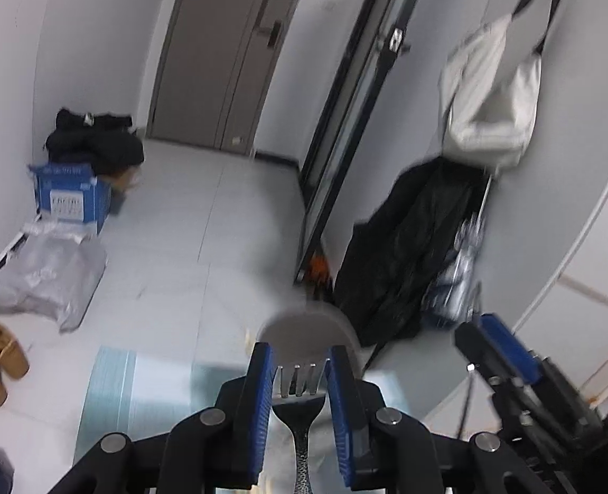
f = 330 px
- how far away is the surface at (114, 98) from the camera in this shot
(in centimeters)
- Around 158.4 centimeters
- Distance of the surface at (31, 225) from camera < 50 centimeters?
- No
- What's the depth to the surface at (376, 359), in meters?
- Around 0.858 meters
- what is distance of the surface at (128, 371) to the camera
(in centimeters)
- Around 34.5 centimeters
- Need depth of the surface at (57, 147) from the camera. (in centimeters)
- Around 89.1 centimeters
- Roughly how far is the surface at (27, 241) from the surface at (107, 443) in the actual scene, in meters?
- Around 1.179 meters
